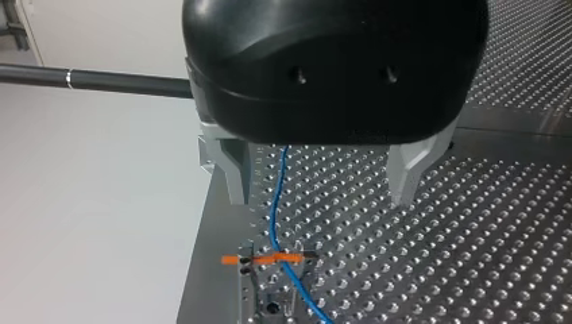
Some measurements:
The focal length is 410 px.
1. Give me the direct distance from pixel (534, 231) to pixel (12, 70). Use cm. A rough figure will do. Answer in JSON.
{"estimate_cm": 73}
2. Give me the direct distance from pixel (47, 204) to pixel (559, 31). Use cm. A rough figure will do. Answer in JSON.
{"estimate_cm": 99}
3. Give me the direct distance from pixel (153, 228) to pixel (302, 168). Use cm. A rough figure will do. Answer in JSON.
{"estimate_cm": 17}
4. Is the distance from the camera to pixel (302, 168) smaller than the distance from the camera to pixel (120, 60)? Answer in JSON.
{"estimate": true}
